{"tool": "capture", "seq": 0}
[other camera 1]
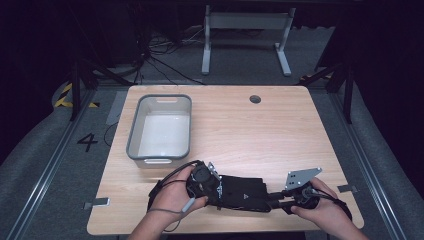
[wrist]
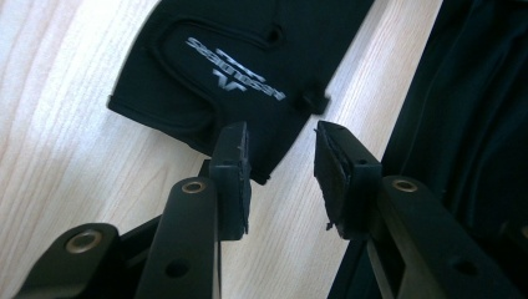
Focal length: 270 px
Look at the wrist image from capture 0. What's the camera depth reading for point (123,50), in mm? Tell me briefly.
160 mm or so.
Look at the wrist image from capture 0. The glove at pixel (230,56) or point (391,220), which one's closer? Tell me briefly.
Should be point (391,220).
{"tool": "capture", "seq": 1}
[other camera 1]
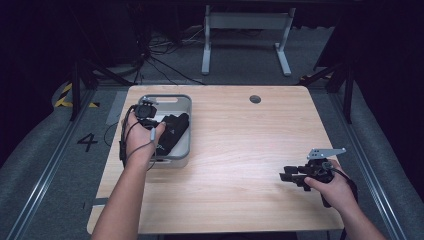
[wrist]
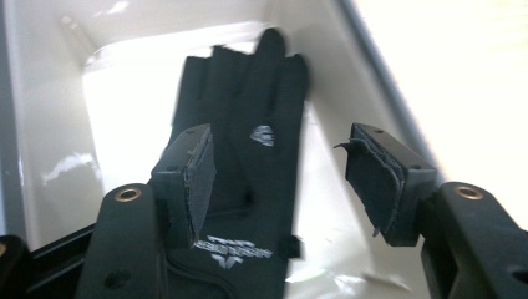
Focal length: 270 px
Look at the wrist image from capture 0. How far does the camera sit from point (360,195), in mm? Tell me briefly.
Looks like 81 mm.
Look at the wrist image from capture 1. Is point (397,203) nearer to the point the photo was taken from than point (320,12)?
yes
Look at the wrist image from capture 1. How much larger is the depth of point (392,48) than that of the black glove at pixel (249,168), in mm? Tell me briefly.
My estimate is 79 mm.
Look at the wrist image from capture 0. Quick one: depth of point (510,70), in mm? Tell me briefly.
Roughly 201 mm.
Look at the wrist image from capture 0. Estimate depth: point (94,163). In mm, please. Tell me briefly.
154 mm, roughly.
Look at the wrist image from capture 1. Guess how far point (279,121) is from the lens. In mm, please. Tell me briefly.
222 mm from the camera.
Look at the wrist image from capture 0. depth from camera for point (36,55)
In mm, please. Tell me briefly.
152 mm from the camera.
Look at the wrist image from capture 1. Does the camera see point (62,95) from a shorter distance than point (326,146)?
yes
